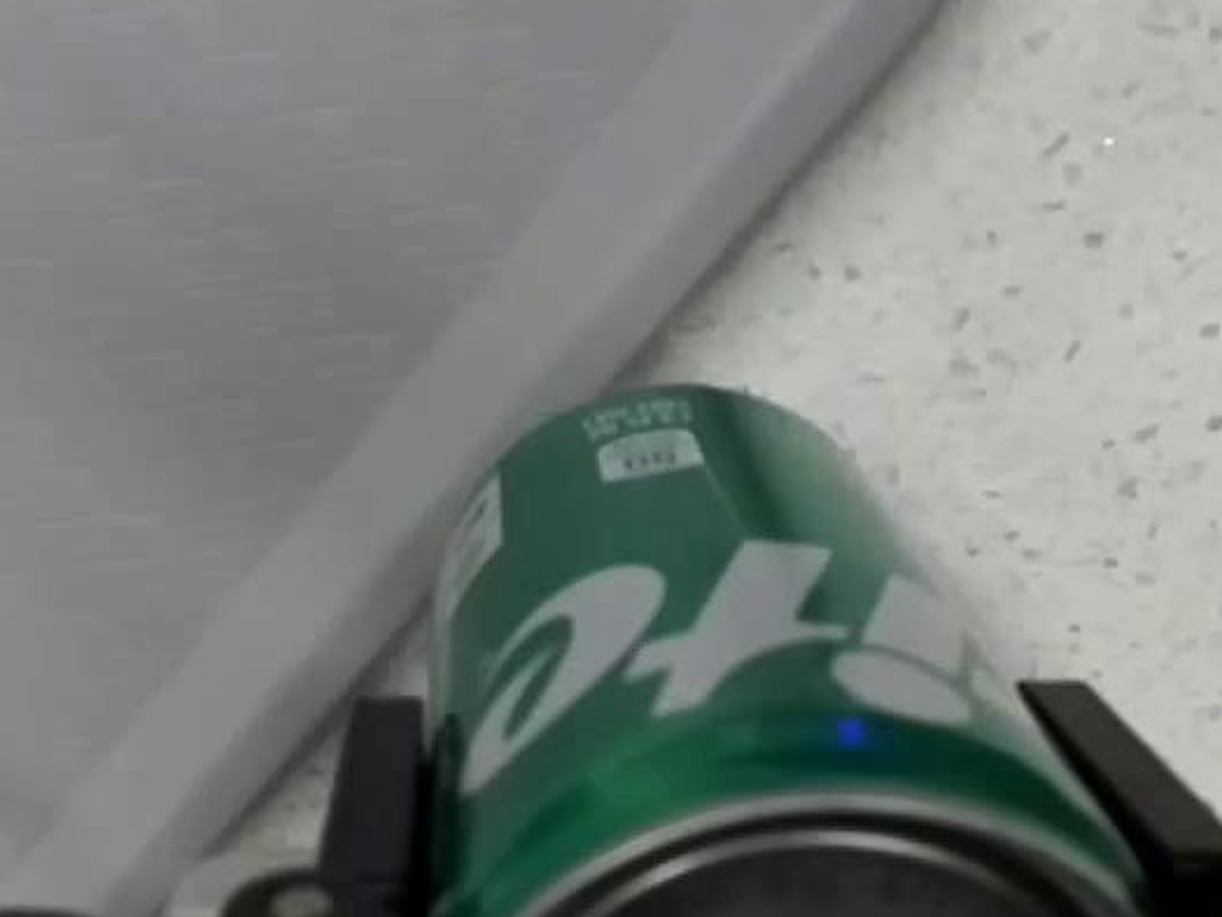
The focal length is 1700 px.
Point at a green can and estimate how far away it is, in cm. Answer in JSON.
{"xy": [777, 857], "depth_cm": 12.6}
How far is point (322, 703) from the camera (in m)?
0.259
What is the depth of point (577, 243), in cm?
23.4
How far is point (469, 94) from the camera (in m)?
0.231
